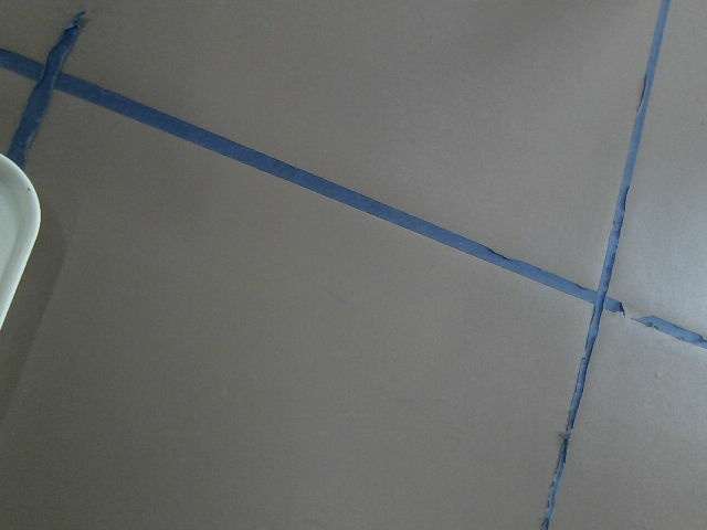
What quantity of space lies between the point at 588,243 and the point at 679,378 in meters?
0.152

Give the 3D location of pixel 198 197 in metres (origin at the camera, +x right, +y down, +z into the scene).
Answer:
(-0.089, -0.041, 0.294)

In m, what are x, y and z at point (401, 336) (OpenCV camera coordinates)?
(0.031, 0.045, 0.340)

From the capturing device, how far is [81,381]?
0.887ft

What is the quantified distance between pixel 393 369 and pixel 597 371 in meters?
0.177

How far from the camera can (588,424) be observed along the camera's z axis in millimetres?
398

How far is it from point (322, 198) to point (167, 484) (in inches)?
7.38

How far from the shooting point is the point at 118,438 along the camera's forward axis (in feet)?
0.907

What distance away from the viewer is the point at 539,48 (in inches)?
15.20

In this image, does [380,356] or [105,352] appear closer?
[105,352]

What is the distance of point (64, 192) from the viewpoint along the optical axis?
269 mm

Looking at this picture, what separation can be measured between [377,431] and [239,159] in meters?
0.191

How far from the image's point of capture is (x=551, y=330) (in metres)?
0.386

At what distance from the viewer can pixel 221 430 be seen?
0.296m

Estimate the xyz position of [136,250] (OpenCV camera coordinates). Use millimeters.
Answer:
(-119, -10, 281)

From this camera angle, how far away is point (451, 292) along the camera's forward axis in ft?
1.162

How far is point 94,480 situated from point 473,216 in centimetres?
28.2

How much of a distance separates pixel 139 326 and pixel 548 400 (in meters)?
0.290

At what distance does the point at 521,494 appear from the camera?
0.373m

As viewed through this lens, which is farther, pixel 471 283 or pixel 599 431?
pixel 599 431

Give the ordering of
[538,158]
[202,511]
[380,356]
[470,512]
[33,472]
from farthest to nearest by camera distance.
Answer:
[538,158], [470,512], [380,356], [202,511], [33,472]

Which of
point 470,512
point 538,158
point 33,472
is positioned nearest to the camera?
point 33,472

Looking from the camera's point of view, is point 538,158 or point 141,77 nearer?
point 141,77
